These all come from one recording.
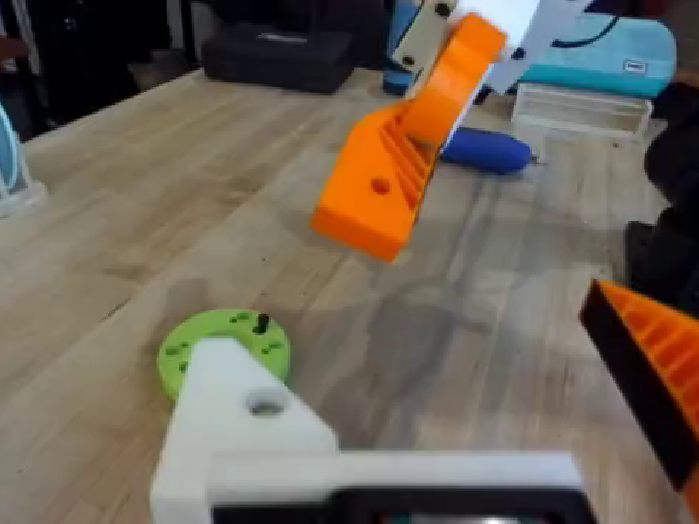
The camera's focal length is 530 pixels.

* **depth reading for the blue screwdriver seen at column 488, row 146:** 0.64 meters
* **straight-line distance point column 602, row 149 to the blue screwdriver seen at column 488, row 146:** 0.22 meters
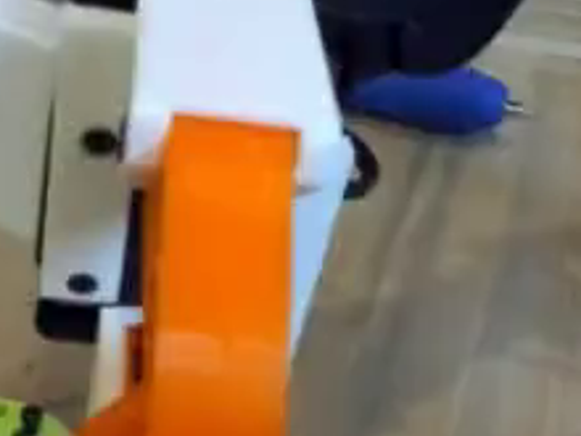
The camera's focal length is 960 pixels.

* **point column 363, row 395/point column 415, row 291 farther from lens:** point column 415, row 291
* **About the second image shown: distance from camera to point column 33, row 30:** 0.22 meters
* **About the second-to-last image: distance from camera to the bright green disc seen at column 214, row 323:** 0.38 meters
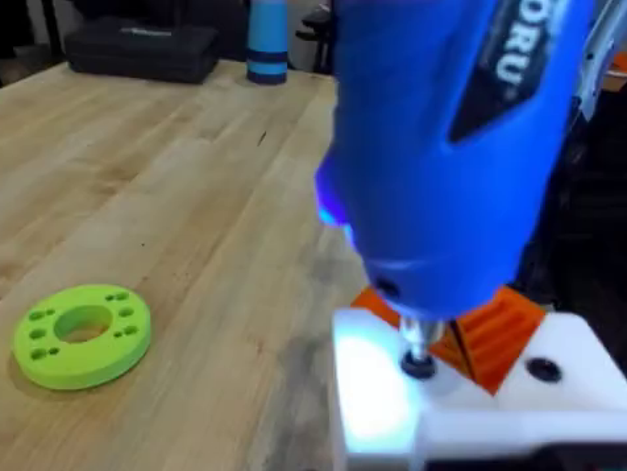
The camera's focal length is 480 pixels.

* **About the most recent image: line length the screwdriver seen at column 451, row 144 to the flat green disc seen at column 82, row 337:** 0.34 meters
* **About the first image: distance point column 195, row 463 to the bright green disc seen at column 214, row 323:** 0.29 meters
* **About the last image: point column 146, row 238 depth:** 0.46 meters
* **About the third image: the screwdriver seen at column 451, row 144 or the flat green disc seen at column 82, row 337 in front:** the screwdriver
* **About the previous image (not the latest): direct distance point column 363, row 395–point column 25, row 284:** 0.18 meters
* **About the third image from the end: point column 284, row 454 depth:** 0.09 meters
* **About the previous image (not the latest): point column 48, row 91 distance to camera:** 0.22 meters
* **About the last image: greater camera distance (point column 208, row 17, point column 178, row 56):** point column 208, row 17
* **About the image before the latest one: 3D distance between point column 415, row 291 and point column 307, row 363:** 0.09 meters
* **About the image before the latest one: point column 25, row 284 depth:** 0.48 meters
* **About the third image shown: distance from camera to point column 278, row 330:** 0.38 meters
